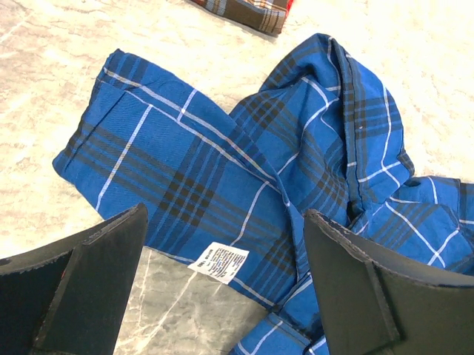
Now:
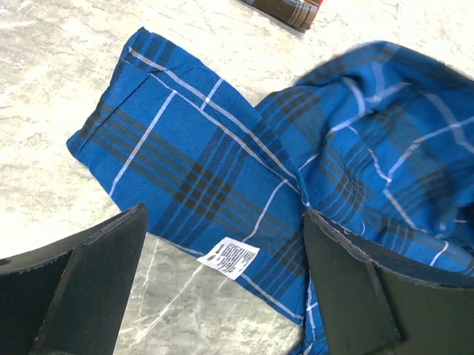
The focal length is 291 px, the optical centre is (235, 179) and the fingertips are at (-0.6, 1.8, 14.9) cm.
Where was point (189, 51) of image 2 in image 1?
[163, 66]
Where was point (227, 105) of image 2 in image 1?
[203, 114]
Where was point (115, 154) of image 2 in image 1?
[98, 170]
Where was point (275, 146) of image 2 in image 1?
[252, 150]
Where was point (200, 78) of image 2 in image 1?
[174, 90]
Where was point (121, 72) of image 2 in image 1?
[98, 91]
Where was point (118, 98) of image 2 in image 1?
[97, 116]
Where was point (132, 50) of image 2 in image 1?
[108, 70]
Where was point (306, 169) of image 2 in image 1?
[288, 169]
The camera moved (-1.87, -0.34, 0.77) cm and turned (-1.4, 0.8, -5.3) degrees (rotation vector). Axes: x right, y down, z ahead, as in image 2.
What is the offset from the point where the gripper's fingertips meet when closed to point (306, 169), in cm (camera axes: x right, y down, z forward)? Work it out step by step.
Same point in image 1: (288, 169)
Lens distortion: small
Corrected for the turn = (288, 169) rotated by (1.4, -0.8, 5.3) degrees = (285, 167)
Parallax in x = 285 - 306 = -21 px
Pixels from centre = 285 - 235 = 50 px
Depth = (focal length × move right - pixels from centre × move ahead) / parallax = (291 × (-1.87) - 50 × 0.77) / (-21) = (-544.17 - 38.5) / (-21) = -582.67 / (-21) = 27.7 cm
Right of the camera = (x - centre x) × depth / focal length = (306 - 235) × 27.7 / 291 = 6.8 cm
Down from the camera = (y - centre y) × depth / focal length = (169 - 179) × 27.7 / 291 = -1.0 cm
From the fingertips = (right, down, depth) - fingertips = (6.8, -1.0, 27.7) - (-0.6, 1.8, 14.9) = (7.4, -2.8, 12.8) cm
Between the fingers? no
